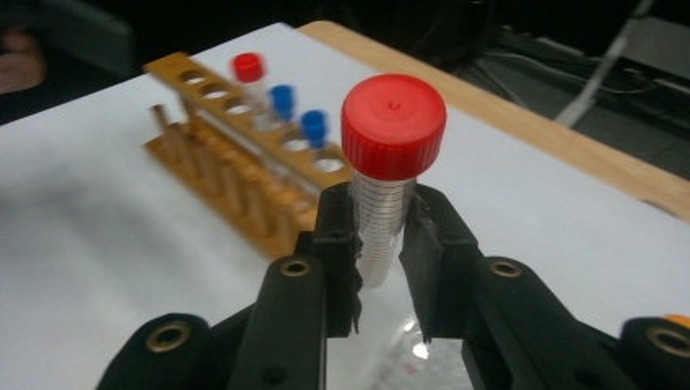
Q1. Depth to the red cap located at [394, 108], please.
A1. 5.7 centimeters, roughly.

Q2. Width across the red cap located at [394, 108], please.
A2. Around 1.6 centimeters, I'd say.

